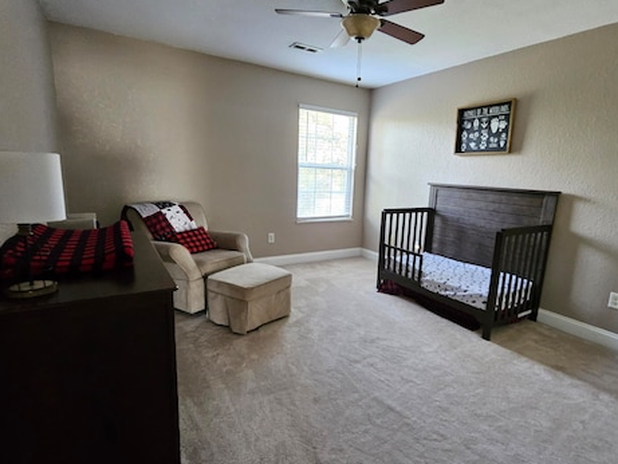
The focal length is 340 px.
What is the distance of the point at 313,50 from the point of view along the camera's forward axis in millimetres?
3329

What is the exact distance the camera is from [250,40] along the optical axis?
3193 millimetres

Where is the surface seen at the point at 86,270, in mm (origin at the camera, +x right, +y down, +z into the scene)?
(-844, 148, 1352)

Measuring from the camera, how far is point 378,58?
136 inches

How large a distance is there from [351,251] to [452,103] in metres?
2.41

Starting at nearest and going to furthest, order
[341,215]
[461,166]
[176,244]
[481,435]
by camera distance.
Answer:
[481,435]
[176,244]
[461,166]
[341,215]

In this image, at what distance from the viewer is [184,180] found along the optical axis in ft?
12.4

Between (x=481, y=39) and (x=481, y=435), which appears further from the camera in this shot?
(x=481, y=39)

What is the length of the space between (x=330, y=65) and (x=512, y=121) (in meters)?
1.97

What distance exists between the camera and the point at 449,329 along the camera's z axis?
276 cm

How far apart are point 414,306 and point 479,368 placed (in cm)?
106

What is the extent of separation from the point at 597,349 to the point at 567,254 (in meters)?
0.77

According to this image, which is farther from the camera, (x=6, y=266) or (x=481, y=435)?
(x=481, y=435)

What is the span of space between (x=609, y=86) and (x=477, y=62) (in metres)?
1.24

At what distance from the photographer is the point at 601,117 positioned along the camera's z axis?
8.18ft

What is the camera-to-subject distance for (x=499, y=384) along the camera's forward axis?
203 cm

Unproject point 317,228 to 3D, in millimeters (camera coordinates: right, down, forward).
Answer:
(130, -39, 4737)

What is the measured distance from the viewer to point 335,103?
4562 mm

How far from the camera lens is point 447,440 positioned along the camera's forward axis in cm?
160

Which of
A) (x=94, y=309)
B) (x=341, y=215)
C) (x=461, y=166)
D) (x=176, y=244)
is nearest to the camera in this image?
(x=94, y=309)

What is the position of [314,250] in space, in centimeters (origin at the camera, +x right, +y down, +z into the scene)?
(9, 26, 479)

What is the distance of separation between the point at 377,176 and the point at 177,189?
8.57ft

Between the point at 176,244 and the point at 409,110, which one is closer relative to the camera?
the point at 176,244
